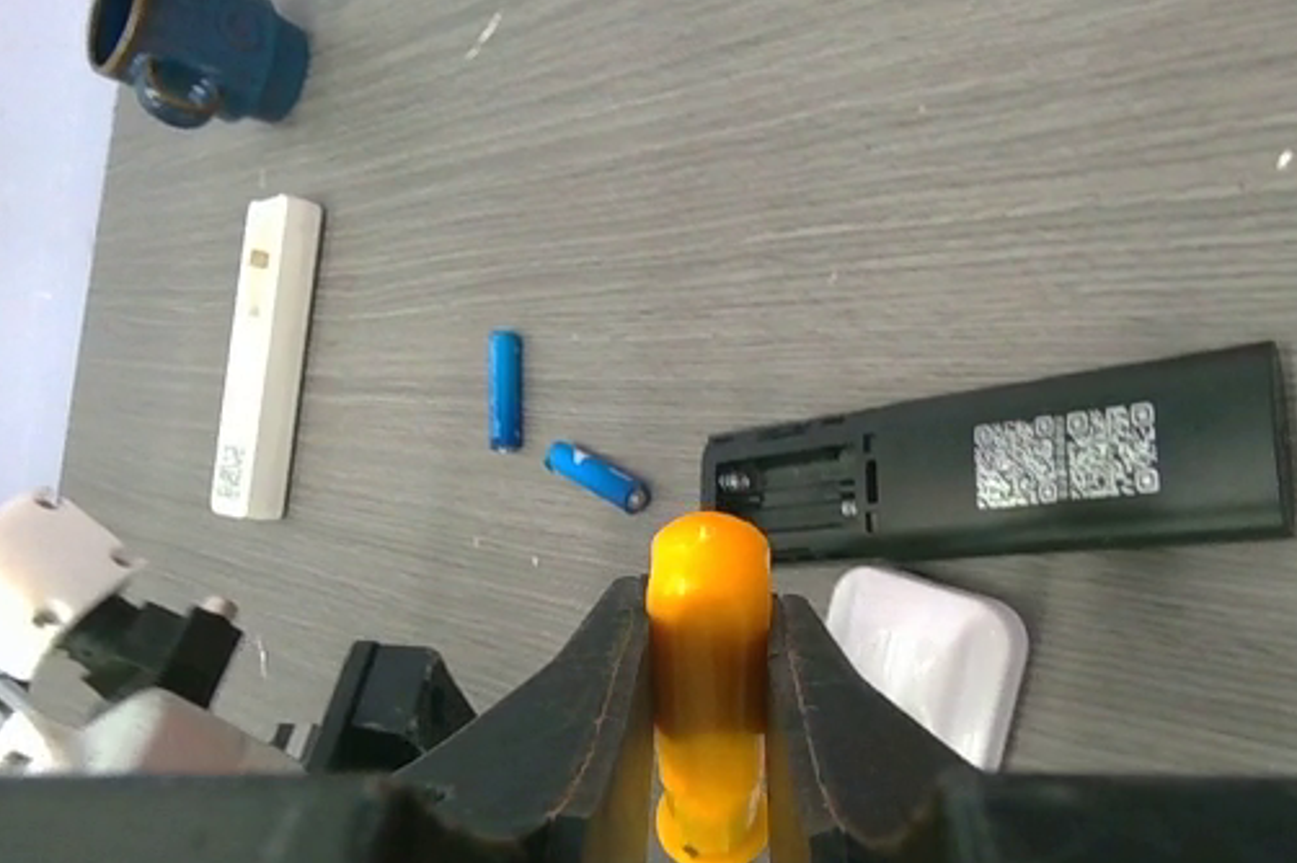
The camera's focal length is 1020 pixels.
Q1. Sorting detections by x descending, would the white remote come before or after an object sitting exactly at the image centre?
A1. After.

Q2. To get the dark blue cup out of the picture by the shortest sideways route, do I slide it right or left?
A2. Left.

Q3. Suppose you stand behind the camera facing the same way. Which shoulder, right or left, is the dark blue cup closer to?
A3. Left.

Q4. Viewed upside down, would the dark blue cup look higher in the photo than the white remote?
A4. No.

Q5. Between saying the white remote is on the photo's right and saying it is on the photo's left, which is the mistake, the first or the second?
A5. The first.

